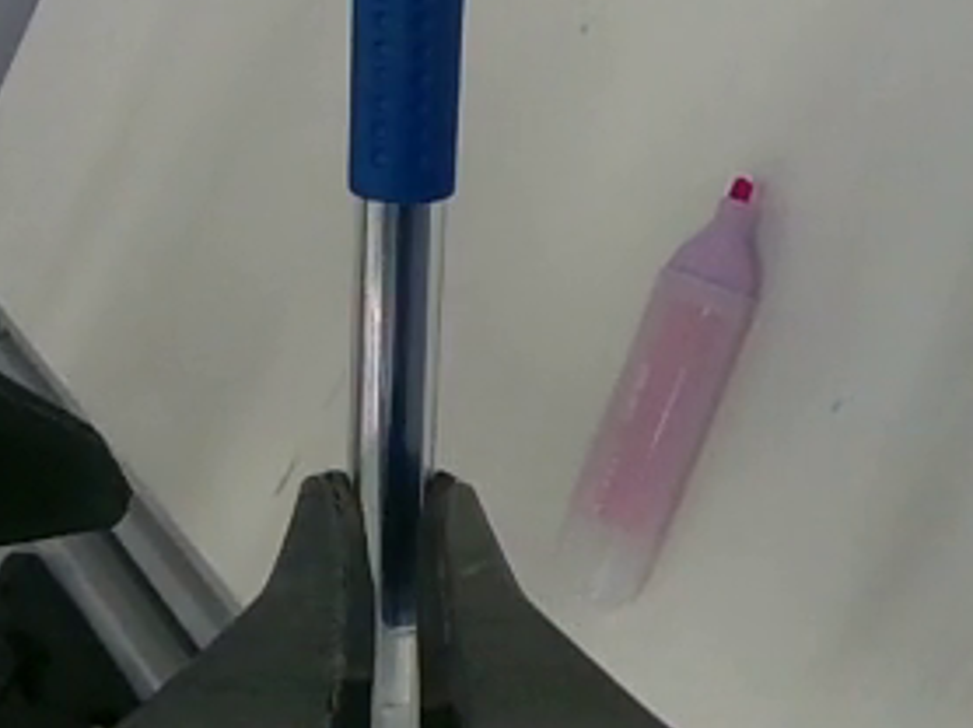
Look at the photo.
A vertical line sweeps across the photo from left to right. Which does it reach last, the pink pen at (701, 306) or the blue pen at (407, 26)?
the pink pen

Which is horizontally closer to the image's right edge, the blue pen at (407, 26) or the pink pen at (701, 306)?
the pink pen

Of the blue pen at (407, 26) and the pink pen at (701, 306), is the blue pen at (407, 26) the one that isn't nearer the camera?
no

